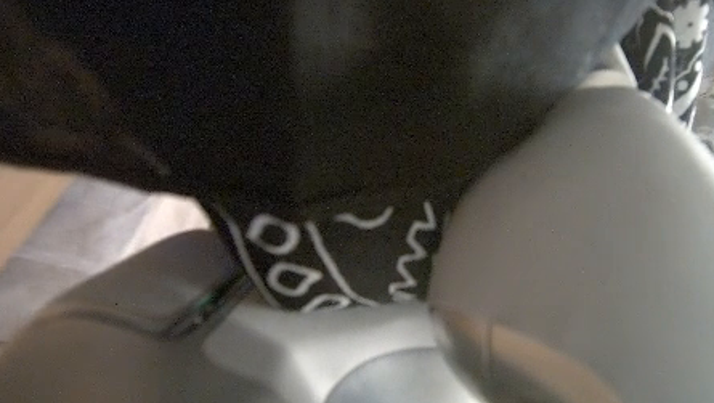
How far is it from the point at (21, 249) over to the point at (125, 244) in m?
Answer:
0.083
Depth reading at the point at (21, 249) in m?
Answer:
0.438
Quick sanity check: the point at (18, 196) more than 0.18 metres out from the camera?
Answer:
Yes.
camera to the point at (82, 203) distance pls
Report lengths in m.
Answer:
0.470
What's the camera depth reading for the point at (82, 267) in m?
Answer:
0.446
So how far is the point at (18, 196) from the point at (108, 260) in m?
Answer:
0.095
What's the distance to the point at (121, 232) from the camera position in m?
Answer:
0.468
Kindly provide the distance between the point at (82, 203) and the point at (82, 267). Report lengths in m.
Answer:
0.069
